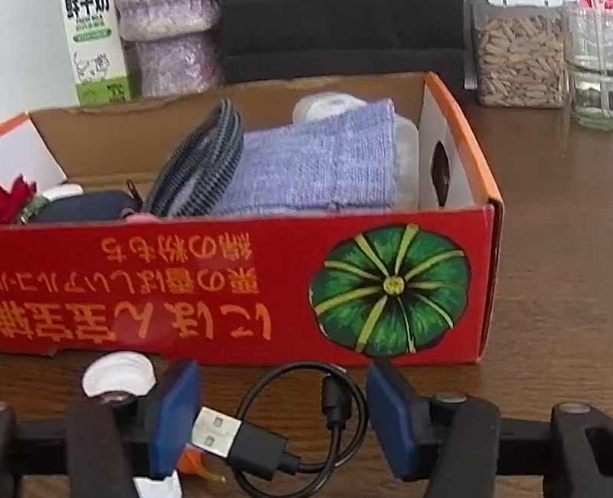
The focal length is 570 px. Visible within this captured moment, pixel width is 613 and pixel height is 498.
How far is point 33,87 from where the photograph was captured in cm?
80.0

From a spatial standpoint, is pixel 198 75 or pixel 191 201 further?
pixel 198 75

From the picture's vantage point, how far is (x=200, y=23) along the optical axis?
0.59 m

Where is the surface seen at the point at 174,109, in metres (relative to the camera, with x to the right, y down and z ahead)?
(-0.099, -0.106, 0.413)

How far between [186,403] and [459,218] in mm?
116

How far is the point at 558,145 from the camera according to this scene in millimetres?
445

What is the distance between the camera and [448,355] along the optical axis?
220 millimetres

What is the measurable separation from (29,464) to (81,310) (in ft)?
0.49

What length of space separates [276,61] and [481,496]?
56.9 cm

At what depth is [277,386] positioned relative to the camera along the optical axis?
0.724ft

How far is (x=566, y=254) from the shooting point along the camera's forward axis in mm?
292

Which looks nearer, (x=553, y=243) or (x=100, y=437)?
(x=100, y=437)

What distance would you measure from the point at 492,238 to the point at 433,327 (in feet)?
0.14

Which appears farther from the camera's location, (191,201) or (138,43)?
(138,43)

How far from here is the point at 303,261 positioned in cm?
20.3

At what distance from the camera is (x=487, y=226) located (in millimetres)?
190

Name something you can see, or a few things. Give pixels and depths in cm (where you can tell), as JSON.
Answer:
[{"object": "short black USB cable", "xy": [283, 438]}, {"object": "coiled braided cable", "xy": [199, 164]}, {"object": "purple cloth", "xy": [321, 160], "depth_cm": 26.6}]

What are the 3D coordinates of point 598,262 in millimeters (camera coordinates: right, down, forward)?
(159, 8, 280)
